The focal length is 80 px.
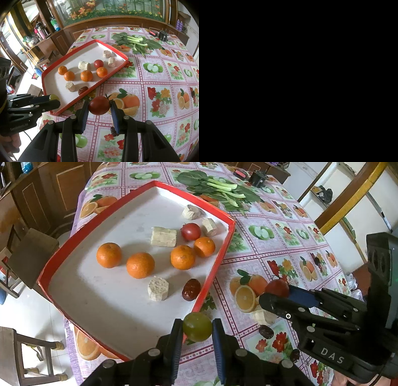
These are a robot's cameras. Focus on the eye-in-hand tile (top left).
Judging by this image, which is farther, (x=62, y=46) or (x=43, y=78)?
(x=62, y=46)

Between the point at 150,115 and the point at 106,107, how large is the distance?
14.3 centimetres

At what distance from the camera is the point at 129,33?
36.4 centimetres

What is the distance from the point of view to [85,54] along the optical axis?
1.006 ft

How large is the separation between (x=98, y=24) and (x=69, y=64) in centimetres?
100.9

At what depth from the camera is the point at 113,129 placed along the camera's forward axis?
0.15 m

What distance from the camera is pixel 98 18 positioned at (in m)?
0.81

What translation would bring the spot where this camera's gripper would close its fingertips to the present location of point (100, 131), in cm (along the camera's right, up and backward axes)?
(0.4, -8.3, -3.3)

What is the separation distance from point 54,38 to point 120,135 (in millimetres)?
1434

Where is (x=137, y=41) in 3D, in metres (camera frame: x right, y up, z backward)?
(0.176, 0.190, -0.279)

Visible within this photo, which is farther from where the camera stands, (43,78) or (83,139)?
(43,78)

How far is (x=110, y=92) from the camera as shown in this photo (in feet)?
0.69

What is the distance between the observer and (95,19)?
0.81 metres

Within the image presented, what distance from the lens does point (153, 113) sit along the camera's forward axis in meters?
0.15

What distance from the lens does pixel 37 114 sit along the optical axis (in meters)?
0.08

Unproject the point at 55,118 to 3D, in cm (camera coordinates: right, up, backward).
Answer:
(-13.4, -11.0, -19.2)

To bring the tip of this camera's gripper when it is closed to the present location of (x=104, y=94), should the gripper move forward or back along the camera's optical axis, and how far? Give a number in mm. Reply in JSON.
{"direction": "forward", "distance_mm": 83}

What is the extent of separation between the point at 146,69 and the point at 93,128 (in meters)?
0.24

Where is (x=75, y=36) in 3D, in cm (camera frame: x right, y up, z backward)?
(-40.7, 80.0, -108.6)

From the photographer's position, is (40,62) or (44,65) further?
(44,65)

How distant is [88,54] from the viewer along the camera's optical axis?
1.009 ft

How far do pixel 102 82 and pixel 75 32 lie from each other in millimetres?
1236

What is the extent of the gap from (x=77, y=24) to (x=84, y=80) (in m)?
1.15

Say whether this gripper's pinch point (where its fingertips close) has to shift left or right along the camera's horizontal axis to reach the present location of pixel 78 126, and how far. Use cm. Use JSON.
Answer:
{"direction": "left", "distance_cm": 2.2}

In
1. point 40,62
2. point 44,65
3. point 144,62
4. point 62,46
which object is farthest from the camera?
point 44,65

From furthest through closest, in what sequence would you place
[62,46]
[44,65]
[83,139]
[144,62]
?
[44,65], [62,46], [144,62], [83,139]

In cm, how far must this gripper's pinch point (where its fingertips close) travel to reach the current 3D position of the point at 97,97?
2.3
